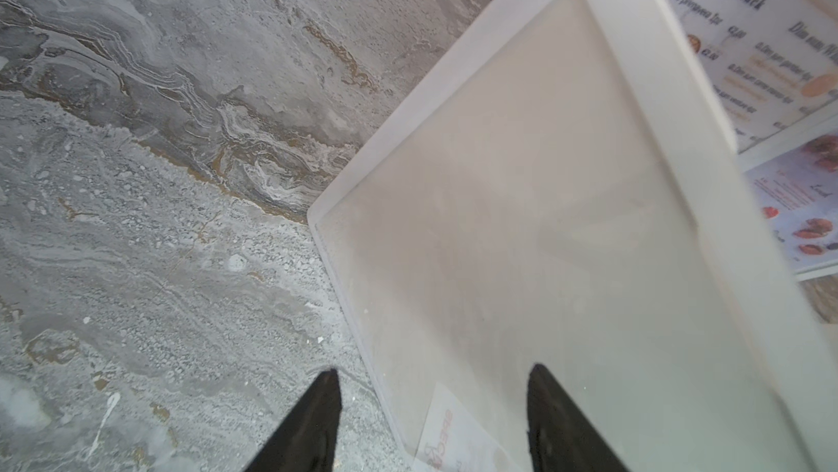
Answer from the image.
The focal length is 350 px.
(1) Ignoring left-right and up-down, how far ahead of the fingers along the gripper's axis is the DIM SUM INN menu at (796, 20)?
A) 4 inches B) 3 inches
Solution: A
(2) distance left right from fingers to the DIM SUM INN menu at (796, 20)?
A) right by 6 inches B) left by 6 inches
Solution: A
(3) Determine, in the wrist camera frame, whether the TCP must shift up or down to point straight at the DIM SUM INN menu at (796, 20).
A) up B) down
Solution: A
